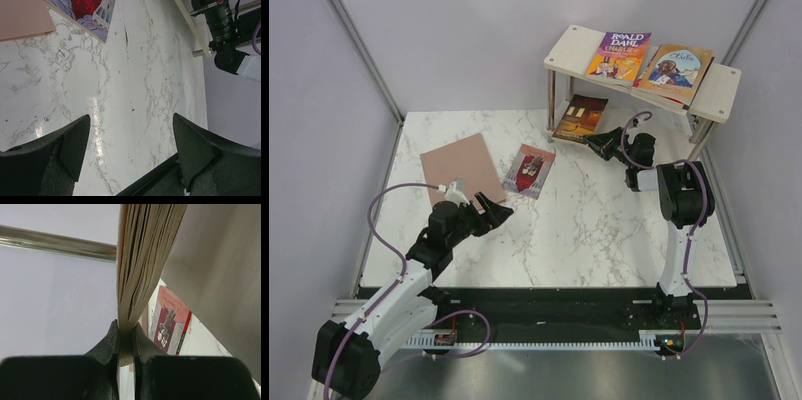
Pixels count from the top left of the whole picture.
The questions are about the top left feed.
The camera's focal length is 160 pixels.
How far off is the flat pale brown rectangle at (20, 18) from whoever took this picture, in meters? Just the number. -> 0.189
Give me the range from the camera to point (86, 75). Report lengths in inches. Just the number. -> 10.5
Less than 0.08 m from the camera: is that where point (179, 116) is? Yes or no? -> no
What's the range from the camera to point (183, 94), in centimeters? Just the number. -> 55.8
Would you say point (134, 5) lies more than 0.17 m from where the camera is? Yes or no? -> yes
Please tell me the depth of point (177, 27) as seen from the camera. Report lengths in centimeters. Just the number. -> 54.7
